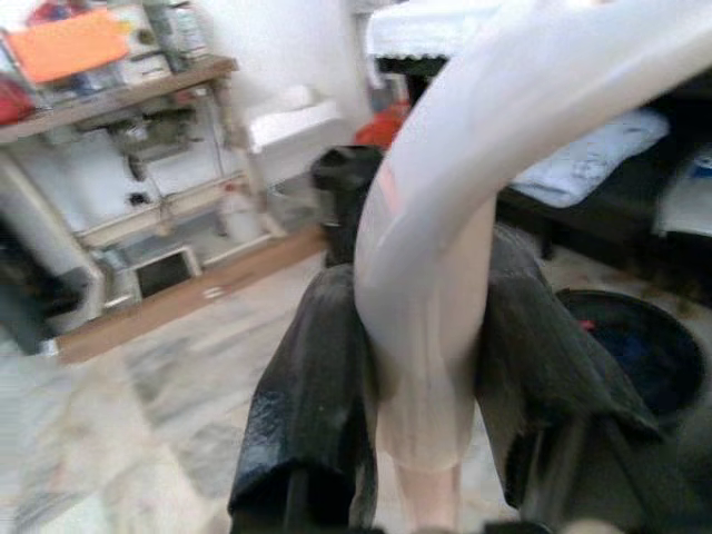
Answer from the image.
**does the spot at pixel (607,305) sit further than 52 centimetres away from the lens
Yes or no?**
Yes.

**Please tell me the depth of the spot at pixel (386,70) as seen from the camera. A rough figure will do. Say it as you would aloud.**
One hundred eighteen centimetres.

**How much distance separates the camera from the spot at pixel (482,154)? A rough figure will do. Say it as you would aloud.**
Eight centimetres.

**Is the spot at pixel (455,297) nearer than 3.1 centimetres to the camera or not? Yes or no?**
No.

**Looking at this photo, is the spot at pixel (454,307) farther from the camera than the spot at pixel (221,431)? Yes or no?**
No.

